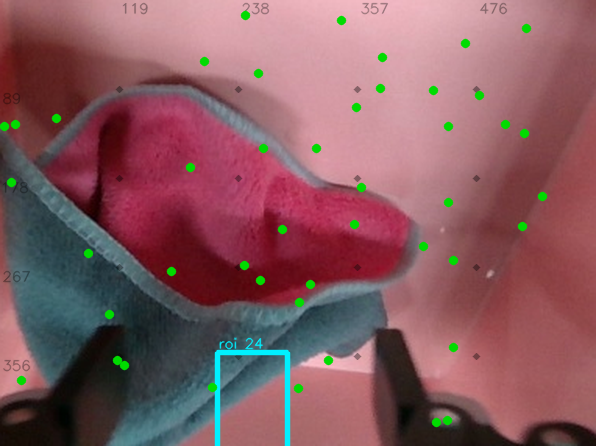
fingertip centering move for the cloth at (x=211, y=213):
2.0cm to the left, 2.3cm up
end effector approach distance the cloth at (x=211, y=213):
7.0cm
